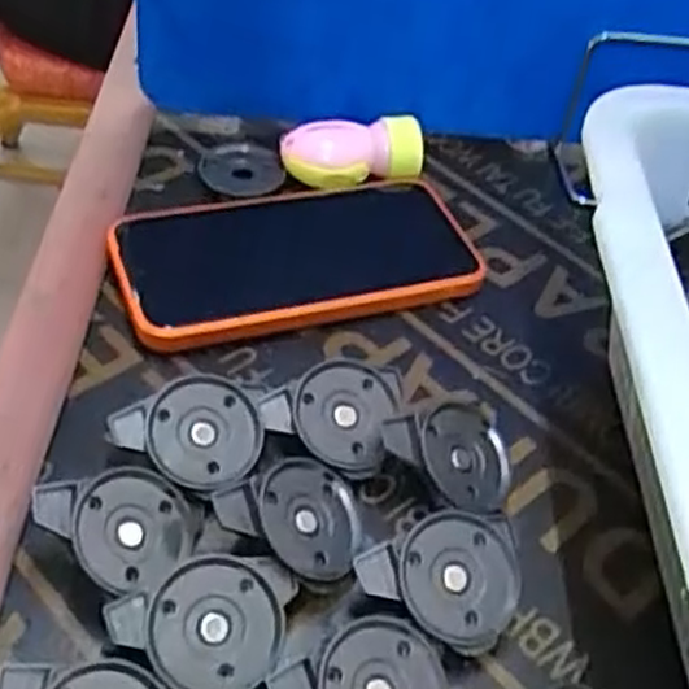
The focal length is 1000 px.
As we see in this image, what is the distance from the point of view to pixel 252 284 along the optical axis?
48.6cm

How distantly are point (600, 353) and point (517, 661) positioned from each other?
154 millimetres

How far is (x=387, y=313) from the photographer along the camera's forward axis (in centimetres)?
45.1

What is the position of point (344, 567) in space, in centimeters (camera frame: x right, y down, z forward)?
(0.0, 7.6, 34.5)

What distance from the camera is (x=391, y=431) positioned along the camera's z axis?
375 millimetres

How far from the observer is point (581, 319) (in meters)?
0.461

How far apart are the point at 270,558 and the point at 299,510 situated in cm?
2.3

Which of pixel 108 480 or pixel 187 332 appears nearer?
pixel 108 480

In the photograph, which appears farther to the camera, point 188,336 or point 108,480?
point 188,336

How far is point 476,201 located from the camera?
0.527m

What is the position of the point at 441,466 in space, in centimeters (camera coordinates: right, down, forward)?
(3.6, 4.5, 37.6)

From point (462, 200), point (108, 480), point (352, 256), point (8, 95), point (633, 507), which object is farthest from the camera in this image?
point (8, 95)

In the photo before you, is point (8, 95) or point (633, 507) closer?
point (633, 507)

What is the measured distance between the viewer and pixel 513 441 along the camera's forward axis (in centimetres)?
40.7

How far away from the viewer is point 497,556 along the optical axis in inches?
13.64

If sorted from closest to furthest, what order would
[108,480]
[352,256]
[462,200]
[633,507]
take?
[108,480], [633,507], [352,256], [462,200]

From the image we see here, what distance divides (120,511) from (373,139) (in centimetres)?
24.9

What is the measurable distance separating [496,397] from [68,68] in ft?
2.941

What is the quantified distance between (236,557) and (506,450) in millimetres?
119

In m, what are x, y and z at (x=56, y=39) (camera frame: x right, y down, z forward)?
(-0.388, -0.411, 1.319)

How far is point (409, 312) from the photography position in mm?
454

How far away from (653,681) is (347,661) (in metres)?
0.107

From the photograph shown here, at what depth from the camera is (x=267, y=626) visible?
12.73 inches
